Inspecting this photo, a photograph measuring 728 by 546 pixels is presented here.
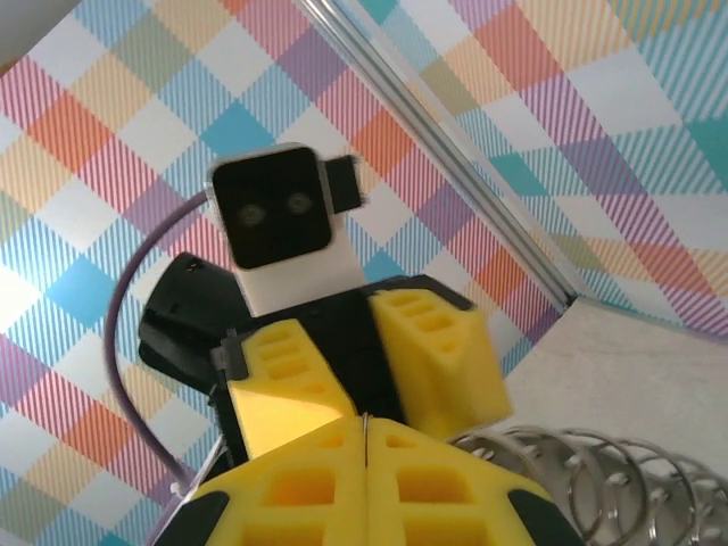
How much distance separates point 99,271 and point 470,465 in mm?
775

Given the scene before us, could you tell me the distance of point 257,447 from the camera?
0.111 m

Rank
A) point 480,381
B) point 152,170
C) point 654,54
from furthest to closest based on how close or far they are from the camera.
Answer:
point 152,170, point 654,54, point 480,381

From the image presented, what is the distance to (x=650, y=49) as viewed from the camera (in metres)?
0.368

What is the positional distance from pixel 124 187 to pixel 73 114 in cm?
12.5

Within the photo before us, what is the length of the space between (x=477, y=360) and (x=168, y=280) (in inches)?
7.14

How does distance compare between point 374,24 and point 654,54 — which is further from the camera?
point 374,24

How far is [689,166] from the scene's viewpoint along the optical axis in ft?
1.418

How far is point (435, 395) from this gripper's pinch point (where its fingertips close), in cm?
4.0

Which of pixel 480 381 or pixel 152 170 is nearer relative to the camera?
pixel 480 381

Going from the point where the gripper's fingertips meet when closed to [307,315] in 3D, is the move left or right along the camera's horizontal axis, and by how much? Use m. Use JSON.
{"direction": "left", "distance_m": 0.021}

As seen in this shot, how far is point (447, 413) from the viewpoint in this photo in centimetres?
12.2

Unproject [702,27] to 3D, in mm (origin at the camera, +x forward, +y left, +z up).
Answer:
(326, -252, 181)

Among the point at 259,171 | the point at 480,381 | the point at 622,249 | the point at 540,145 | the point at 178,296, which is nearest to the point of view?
the point at 480,381

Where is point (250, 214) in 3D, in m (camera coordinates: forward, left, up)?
(0.171, 0.041, 0.023)

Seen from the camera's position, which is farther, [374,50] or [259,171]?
[374,50]

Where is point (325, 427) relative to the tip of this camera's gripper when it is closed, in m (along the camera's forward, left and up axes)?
(-0.008, 0.008, 0.006)

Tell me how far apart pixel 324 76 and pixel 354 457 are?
30.07 inches

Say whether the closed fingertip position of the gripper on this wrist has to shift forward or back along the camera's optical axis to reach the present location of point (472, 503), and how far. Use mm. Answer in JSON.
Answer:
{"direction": "back", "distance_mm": 32}

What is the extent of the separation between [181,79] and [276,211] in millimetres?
640

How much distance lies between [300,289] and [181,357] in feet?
0.330

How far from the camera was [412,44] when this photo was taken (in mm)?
634

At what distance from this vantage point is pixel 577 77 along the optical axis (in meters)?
0.451

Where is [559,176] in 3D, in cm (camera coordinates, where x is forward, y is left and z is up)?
(61.7, -27.8, 13.6)

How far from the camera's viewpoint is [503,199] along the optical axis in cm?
81.2

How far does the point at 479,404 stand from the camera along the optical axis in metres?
0.108

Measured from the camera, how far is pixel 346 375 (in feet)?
0.573
